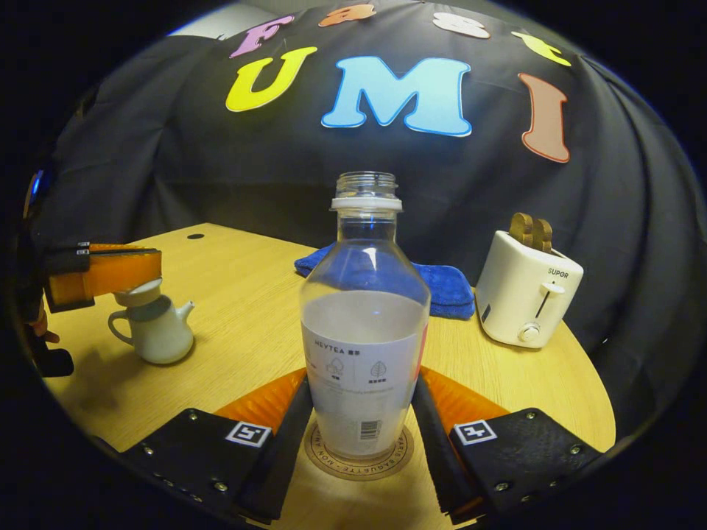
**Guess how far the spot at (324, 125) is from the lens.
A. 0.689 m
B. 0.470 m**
B

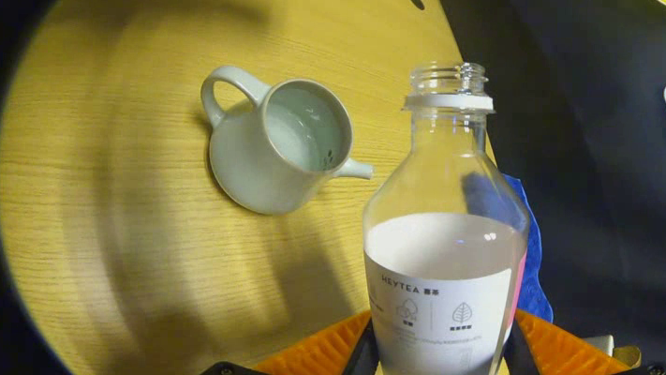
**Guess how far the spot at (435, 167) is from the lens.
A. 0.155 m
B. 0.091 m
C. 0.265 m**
B

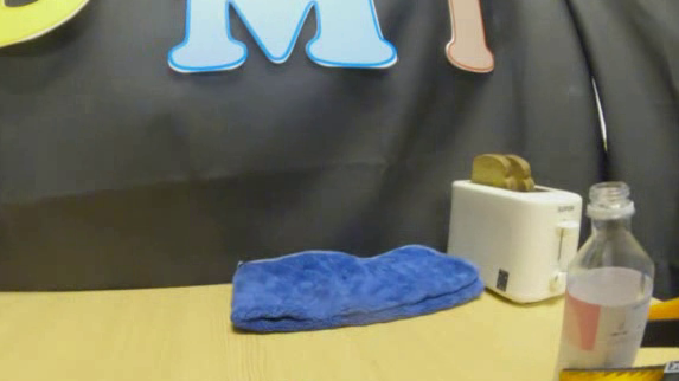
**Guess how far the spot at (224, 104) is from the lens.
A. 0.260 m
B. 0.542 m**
B

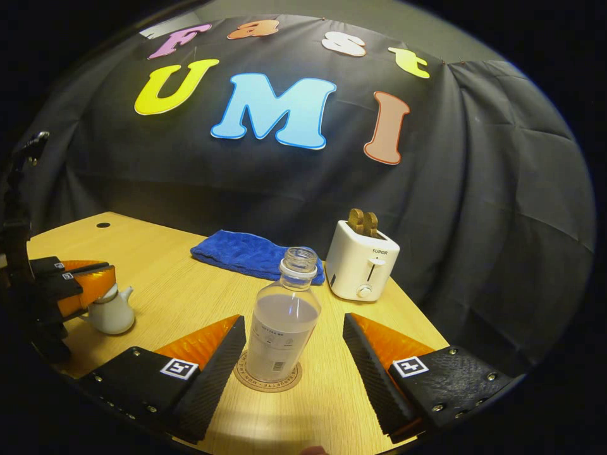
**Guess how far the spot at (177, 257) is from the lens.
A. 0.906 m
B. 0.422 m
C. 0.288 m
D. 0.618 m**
B

